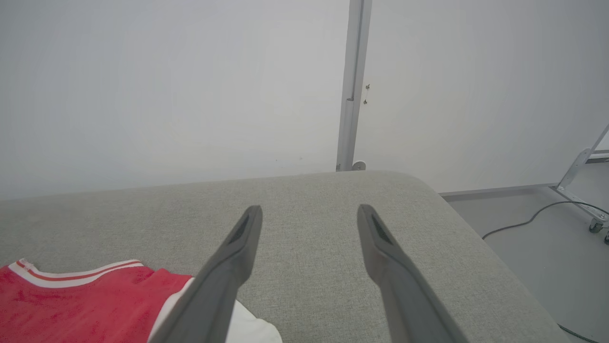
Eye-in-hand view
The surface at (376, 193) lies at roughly 42.0 centimeters from the camera.
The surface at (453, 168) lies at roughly 81.3 centimeters from the camera.
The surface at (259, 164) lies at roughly 62.8 centimeters from the camera.
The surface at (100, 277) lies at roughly 25.5 centimeters from the camera.
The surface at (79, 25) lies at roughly 41.0 centimeters from the camera.
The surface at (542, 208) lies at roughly 83.4 centimeters from the camera.
